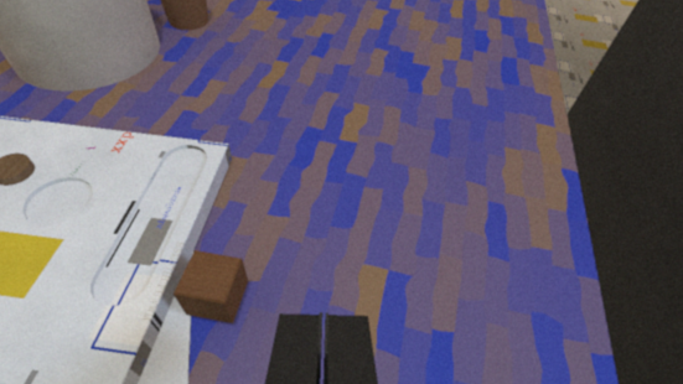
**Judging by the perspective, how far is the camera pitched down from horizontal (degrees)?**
49 deg.

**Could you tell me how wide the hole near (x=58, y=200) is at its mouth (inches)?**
1.5 inches.

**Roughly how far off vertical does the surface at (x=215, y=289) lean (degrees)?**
90 deg.

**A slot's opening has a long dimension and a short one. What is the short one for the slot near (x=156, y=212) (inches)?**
1.2 inches.

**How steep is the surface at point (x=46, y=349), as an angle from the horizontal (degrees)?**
0 deg.

